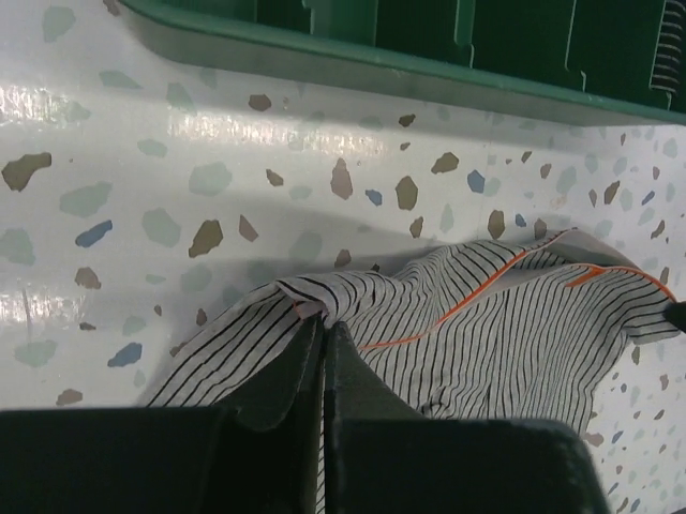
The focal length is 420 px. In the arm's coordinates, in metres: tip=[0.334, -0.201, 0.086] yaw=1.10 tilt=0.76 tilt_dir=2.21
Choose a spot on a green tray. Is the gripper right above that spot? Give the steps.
Green tray: at (565, 61)
Going straight down, the gripper lands at: (283, 291)
Gap right in the image ≈ 0.110 m
Gap up in the image ≈ 0.104 m
Image right, in the arm's axes = (cos(yaw), sin(yaw)) = (cos(1.10), sin(1.10)) = (0.454, 0.891)
Image up, in the arm's axes = (-sin(yaw), cos(yaw)) = (-0.891, 0.454)
Move = gap right · image right + gap up · image up = 0.110 · (0.454, 0.891) + 0.104 · (-0.891, 0.454) = (-0.043, 0.145) m
Goal = tip + move = (0.334, -0.201) + (-0.043, 0.145) = (0.291, -0.056) m
Distance to move = √((-0.043)² + 0.145²) = 0.151 m
Lined up (within 0.02 m)? 0.151 ≥ 0.02, so no
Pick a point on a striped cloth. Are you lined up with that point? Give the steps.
Striped cloth: at (489, 329)
Going straight down, the gripper lands at: (283, 291)
Gap right in the image ≈ 0.138 m
Gap up in the image ≈ -0.041 m
Image right, in the arm's axes = (cos(yaw), sin(yaw)) = (cos(1.10), sin(1.10)) = (0.454, 0.891)
Image up, in the arm's axes = (-sin(yaw), cos(yaw)) = (-0.891, 0.454)
Move = gap right · image right + gap up · image up = 0.138 · (0.454, 0.891) + (-0.041) · (-0.891, 0.454) = (0.099, 0.104) m
Goal = tip + move = (0.334, -0.201) + (0.099, 0.104) = (0.433, -0.097) m
Distance to move = √(0.099² + 0.104²) = 0.144 m
Lined up (within 0.02 m)? 0.144 ≥ 0.02, so no
